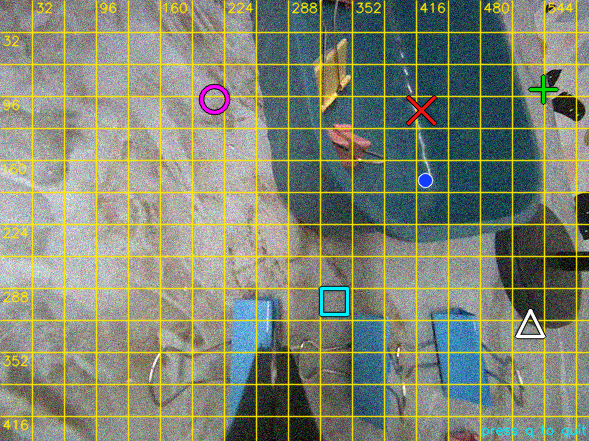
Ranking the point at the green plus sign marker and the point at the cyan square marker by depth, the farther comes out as the point at the green plus sign marker.
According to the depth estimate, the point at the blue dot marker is 21 centimetres from the camera.
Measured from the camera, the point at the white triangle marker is 25 centimetres away.
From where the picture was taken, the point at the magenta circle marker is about 14 centimetres away.
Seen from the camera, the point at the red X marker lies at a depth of 22 centimetres.
